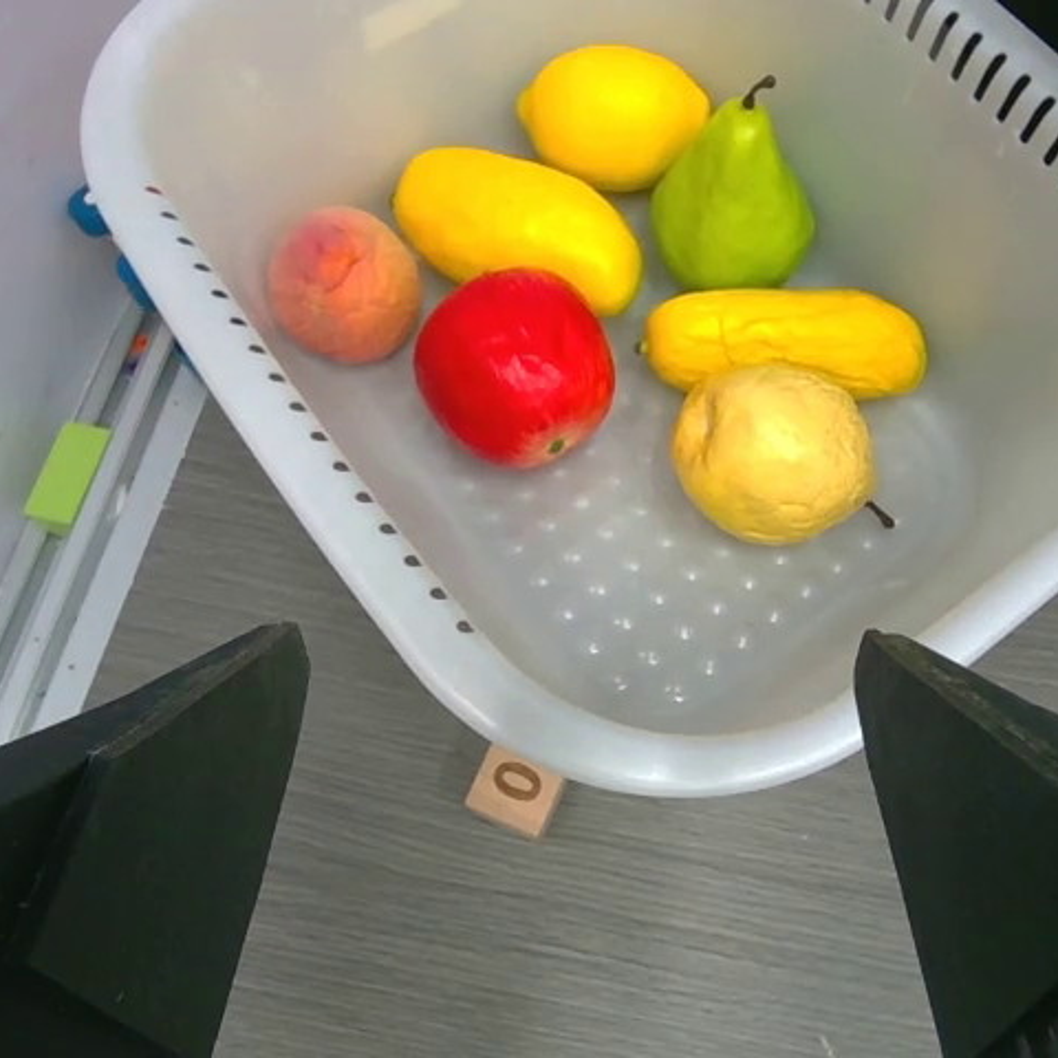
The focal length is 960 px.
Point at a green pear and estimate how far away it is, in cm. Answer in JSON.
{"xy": [735, 219], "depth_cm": 40.1}
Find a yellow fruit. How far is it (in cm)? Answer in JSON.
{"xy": [494, 214], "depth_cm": 40.9}
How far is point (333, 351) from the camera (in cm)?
41.3
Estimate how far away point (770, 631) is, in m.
0.397
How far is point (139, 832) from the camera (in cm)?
9.6
